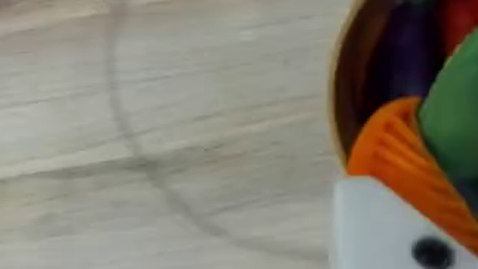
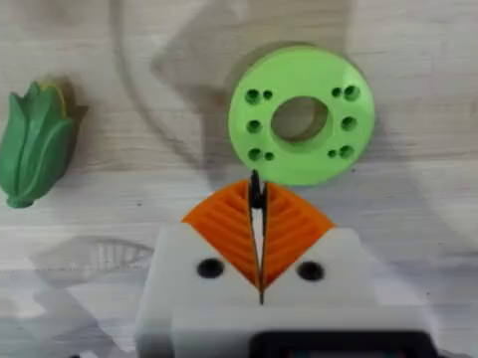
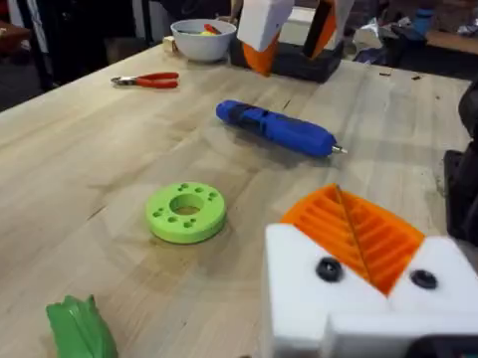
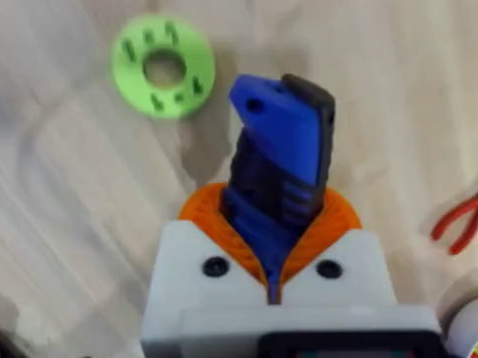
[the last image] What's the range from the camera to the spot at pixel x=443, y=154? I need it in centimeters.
about 43.4 cm
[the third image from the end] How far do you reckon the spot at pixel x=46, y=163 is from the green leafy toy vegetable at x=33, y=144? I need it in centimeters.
about 1.5 cm
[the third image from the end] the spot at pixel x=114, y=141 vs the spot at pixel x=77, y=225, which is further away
the spot at pixel x=77, y=225
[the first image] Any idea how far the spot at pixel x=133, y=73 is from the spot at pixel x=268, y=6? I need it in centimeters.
about 10.0 cm
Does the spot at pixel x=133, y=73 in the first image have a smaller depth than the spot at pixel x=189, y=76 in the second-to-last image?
yep
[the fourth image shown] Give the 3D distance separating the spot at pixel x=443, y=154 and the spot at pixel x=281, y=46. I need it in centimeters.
about 24.6 cm
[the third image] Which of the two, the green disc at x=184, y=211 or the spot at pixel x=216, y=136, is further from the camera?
the spot at pixel x=216, y=136
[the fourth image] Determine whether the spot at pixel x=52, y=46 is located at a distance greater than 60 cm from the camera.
nope
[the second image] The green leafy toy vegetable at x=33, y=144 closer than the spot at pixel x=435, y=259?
yep
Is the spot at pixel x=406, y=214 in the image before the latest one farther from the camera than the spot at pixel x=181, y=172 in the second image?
yep
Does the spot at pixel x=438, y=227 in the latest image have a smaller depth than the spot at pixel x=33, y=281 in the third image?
nope
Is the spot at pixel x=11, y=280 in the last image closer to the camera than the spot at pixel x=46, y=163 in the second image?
nope
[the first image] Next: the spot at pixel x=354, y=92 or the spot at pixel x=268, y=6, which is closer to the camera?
the spot at pixel x=354, y=92
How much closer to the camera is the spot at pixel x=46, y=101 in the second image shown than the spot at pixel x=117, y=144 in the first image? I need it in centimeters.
16.0 cm
